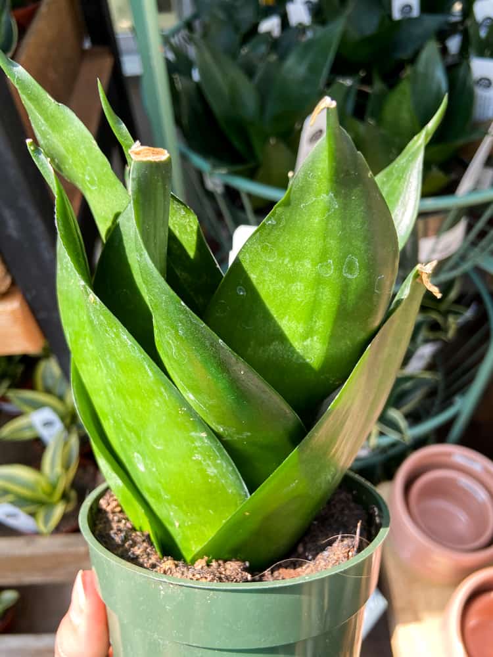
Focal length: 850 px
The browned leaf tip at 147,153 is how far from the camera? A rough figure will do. 0.26 m
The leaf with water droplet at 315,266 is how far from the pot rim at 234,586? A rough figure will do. 0.12 m
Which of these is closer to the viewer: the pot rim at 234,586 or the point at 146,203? the point at 146,203
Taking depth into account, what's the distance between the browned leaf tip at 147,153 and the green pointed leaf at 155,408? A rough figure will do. 0.08 m
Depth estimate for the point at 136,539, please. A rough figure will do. 0.34 m
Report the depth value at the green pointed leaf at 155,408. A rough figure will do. 0.28 m
